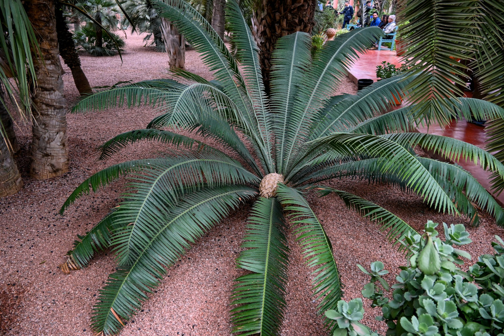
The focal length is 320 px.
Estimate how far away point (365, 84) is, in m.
5.730
